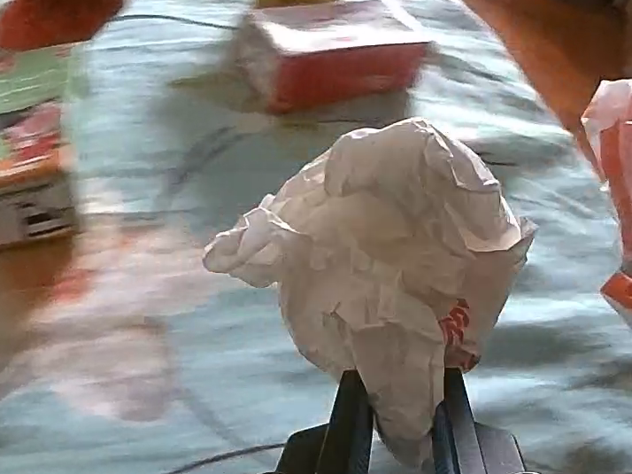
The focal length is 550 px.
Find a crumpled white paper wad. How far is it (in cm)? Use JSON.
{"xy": [387, 250], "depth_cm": 11.1}
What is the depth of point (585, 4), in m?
2.039
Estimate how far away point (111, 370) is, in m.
0.143
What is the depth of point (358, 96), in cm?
26.0
